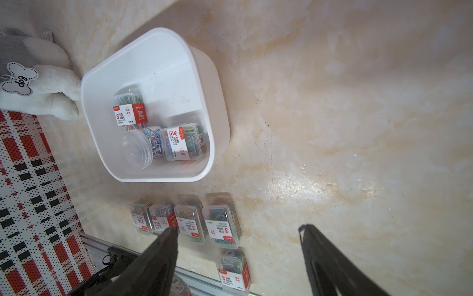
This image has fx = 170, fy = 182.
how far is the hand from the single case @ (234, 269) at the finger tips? 0.235 m.
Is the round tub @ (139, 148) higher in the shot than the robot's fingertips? Yes.
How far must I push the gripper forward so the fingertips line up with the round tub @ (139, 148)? 0.163 m.
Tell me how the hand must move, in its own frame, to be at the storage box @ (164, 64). Left by 0.115 m; up by 0.079 m; forward by 0.215 m.
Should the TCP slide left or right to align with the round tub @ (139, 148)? Left.
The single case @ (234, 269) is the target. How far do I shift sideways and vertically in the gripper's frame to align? Left by 0.007 m; down by 0.212 m.
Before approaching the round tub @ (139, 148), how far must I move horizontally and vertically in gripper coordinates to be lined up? Left by 0.153 m; down by 0.029 m.
